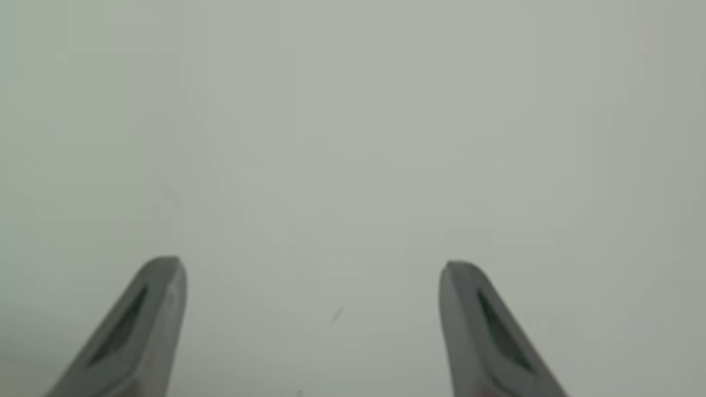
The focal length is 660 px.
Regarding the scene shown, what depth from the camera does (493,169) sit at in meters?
0.474

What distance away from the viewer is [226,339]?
23.34 inches

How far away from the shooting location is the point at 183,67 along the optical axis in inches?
20.76

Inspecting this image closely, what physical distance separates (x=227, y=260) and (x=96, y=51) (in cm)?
21.0

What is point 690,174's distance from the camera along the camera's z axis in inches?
17.11

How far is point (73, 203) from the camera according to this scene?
1.978 feet

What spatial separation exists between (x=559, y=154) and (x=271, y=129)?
217 mm

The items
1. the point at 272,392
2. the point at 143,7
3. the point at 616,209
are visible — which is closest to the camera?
the point at 616,209

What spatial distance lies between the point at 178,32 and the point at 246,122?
0.291 ft

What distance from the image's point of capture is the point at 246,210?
1.791 feet

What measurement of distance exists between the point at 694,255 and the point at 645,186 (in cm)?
5.8

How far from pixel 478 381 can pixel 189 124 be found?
0.487 metres

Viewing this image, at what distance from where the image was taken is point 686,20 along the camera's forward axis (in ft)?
1.352

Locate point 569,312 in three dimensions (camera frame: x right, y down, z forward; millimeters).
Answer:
(159, 84, 485)

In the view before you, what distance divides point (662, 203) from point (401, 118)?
0.187 metres

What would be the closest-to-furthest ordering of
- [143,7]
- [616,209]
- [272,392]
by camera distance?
[616,209] < [143,7] < [272,392]

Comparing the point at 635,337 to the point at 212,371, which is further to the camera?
the point at 212,371

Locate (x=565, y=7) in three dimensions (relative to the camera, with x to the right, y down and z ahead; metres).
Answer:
(0.135, -0.122, 0.431)

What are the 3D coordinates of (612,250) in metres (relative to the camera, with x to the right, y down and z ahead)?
(0.181, 0.036, 0.464)

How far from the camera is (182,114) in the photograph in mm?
539

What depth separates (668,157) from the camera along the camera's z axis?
436 millimetres

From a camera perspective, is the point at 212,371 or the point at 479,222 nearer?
the point at 479,222
